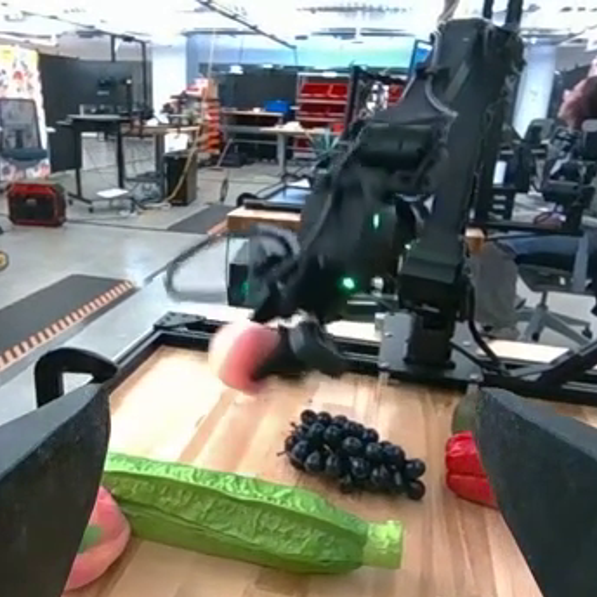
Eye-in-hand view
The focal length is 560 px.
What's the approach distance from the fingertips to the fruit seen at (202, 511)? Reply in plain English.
246 mm along the approach axis.
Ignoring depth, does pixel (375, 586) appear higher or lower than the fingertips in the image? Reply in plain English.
Pixel (375, 586) is lower in the image.
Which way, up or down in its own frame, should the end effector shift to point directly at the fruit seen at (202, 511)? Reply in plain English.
Shift down.
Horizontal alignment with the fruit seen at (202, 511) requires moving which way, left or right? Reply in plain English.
Left, as far as I can tell.
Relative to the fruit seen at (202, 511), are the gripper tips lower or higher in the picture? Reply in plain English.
In the picture, the gripper tips appear higher than the fruit seen at (202, 511).
